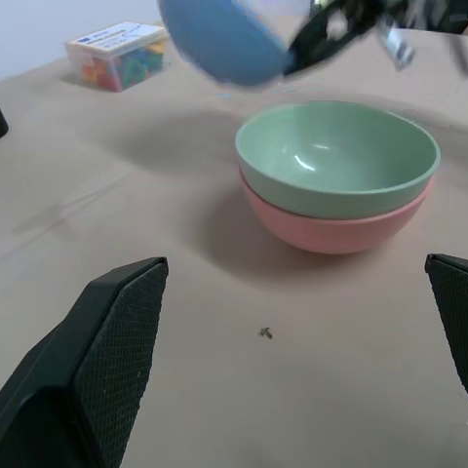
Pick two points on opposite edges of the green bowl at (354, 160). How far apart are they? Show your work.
True size ≈ 12.9 cm
Endpoints: (240, 160), (440, 160)
Size in the image = 440 − 240 = 200 px
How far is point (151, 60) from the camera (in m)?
0.59
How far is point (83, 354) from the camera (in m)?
0.06
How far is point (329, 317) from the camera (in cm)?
24.2
